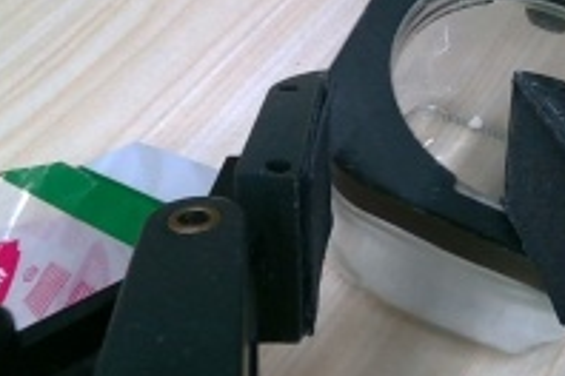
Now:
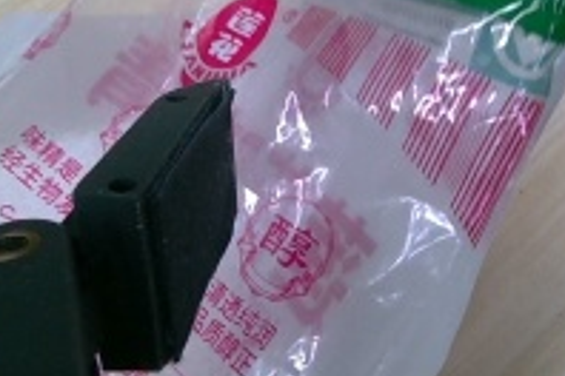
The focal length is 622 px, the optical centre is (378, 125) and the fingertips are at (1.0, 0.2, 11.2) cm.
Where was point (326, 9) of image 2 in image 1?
[63, 268]
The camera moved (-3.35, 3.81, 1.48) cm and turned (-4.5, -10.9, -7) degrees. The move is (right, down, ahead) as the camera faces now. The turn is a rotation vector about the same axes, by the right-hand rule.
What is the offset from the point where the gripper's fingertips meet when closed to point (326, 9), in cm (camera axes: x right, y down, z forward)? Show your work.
Same point in image 1: (63, 268)
Lens distortion: small
With the camera's turn undone = (63, 268) rotated by (4.5, 10.9, 7) degrees = (192, 180)
Parallax in y = 180 - 9 = 171 px
Pixels from centre = 180 - 125 = 55 px
Depth = (focal length × move down - pixels from centre × move ahead) / parallax = (622 × 3.81 - 55 × 1.48) / 171 = (2369.82 - 81.4) / 171 = 2288.42 / 171 = 13.4 cm
Right of the camera = (x - centre x) × depth / focal length = (326 - 378) × 13.4 / 622 = -1.1 cm
Down from the camera = (y - centre y) × depth / focal length = (9 - 125) × 13.4 / 622 = -2.5 cm
Offset = (right, down, depth) - fingertips = (-1.1, -2.5, 13.4) - (1.0, 0.2, 11.2) = (-2.1, -2.7, 2.2) cm
Is that point where the fingertips would close? no
